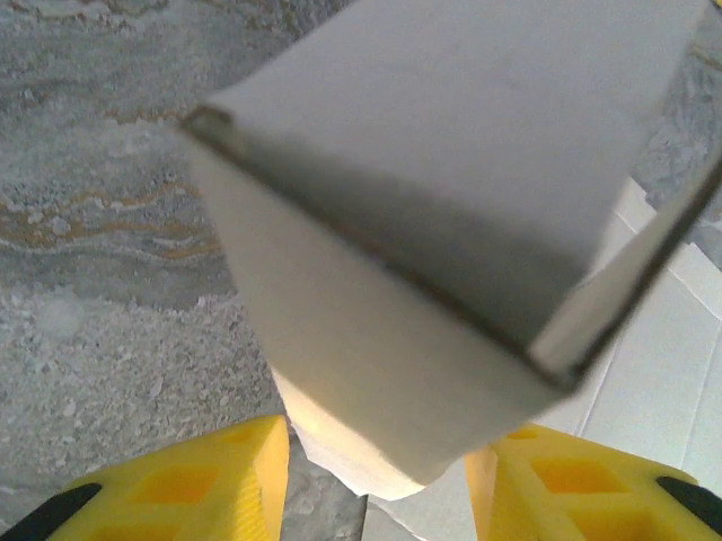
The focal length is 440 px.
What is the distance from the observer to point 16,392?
12.2cm

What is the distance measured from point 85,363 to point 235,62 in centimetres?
12.4

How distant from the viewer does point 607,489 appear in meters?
0.064

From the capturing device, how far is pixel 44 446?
12.1cm

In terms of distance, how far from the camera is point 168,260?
0.480ft

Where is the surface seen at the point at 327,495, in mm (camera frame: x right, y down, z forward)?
(-13, 74, 146)

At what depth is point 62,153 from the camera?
0.142m

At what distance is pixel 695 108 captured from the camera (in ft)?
0.997

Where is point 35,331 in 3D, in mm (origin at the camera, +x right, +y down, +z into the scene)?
(-96, 18, 127)

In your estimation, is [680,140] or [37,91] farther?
[680,140]

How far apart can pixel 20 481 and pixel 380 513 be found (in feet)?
0.349

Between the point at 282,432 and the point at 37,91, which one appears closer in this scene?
the point at 282,432

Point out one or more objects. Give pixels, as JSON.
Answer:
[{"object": "box", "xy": [451, 169]}]

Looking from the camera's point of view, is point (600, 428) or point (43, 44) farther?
point (600, 428)

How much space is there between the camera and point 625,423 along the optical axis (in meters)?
0.203

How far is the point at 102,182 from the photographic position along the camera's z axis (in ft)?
0.476

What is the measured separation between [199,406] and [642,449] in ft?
0.643

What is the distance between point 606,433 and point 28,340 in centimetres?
22.4
